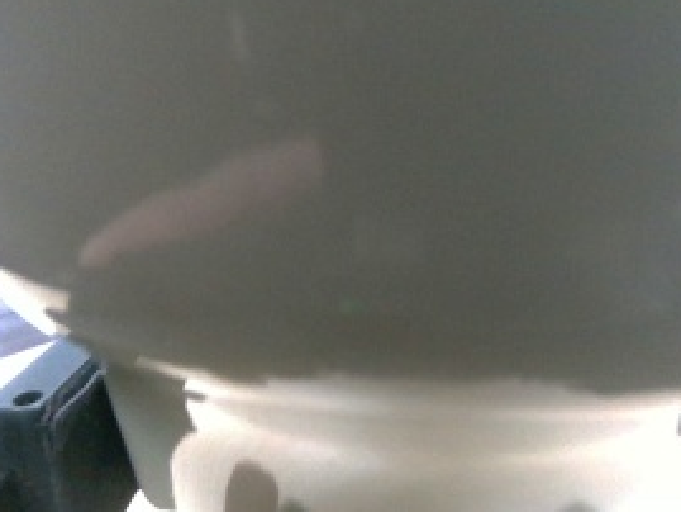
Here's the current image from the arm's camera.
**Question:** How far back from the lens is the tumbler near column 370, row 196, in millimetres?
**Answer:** Roughly 42 millimeters.

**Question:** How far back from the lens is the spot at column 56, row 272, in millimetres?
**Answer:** Roughly 53 millimeters.

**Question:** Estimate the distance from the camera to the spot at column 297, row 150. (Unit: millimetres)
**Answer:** Roughly 41 millimeters.

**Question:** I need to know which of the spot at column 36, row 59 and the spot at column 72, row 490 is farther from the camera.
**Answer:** Farther: the spot at column 72, row 490

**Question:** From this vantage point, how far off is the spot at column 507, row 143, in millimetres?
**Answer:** Estimated at 39 millimeters.

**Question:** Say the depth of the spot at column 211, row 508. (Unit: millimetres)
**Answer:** The depth is 67 millimeters.

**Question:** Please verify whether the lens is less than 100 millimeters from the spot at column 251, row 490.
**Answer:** Yes.

